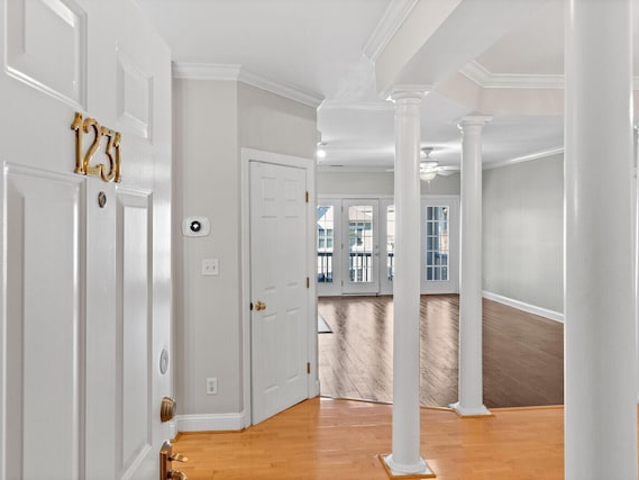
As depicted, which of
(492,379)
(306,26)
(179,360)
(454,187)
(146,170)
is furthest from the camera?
(454,187)

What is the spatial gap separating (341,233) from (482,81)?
6.30m

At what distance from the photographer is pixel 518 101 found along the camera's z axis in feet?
13.5

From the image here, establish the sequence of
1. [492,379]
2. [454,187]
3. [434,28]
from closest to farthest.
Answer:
[434,28] → [492,379] → [454,187]

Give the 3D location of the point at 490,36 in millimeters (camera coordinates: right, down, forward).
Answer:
(755, -901, 2208)

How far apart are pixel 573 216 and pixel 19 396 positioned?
1217 mm

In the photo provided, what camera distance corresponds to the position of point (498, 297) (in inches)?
368

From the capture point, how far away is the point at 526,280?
27.4ft

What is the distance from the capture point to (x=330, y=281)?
10.1 m

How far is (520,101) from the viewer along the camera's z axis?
4.13 m

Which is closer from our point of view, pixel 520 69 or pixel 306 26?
pixel 306 26

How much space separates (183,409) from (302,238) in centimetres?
163

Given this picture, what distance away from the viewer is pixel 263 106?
3733 mm

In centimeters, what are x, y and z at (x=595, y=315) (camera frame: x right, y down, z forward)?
(66, 18, 119)

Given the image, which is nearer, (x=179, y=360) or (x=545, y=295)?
(x=179, y=360)

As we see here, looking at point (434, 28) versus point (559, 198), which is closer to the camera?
point (434, 28)

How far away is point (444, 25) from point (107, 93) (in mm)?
1602

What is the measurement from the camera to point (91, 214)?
84cm

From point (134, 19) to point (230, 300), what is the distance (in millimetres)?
2667

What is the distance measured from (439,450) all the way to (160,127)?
9.43ft

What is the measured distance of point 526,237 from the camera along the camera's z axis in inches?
328

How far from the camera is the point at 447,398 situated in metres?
4.29

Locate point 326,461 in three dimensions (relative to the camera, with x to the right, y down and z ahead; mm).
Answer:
(41, 1381, 3079)
